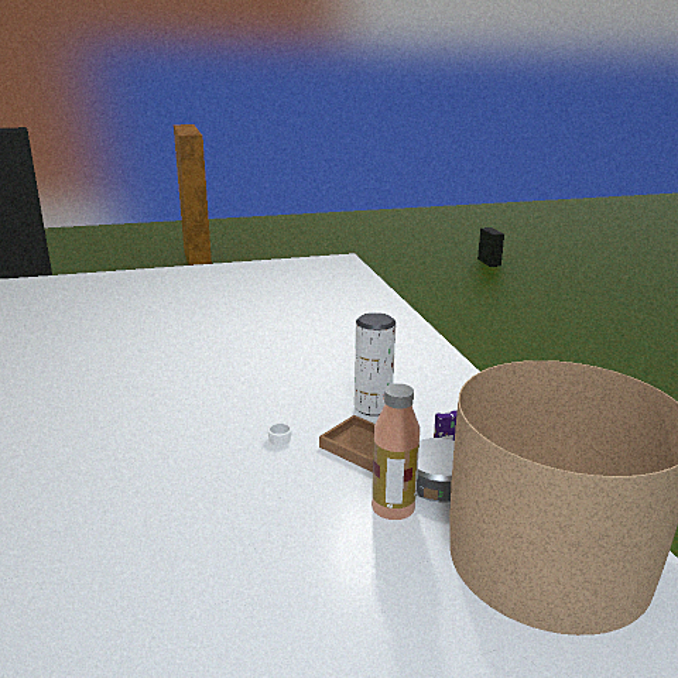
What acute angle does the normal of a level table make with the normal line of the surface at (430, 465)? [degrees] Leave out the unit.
1

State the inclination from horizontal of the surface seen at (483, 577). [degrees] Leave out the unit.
87

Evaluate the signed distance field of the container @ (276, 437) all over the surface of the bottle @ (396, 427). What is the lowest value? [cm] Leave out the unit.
15.0

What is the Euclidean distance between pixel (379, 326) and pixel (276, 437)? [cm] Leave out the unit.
19.1

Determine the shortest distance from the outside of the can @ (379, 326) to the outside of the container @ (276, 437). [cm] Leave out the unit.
10.6

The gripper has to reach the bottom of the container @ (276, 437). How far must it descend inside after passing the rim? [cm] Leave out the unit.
1.2

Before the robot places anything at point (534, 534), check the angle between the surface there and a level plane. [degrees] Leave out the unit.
89

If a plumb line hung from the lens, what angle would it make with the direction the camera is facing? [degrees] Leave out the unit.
66

